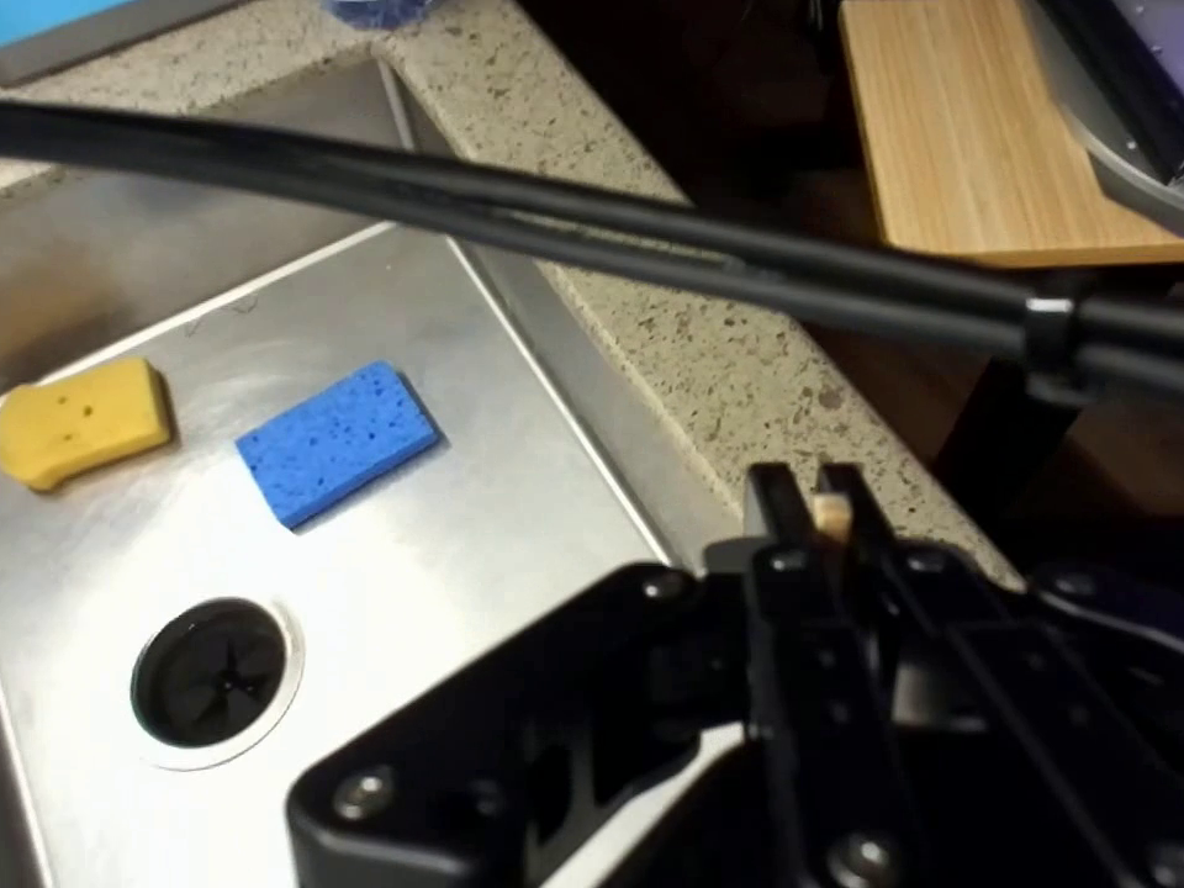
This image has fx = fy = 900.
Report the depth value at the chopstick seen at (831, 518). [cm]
15.6 cm

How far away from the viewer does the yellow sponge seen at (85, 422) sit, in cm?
59.1 cm

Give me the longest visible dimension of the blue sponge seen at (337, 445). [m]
0.113 m

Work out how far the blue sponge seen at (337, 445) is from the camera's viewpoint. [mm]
583 mm

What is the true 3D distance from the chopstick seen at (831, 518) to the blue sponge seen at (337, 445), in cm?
48.7 cm

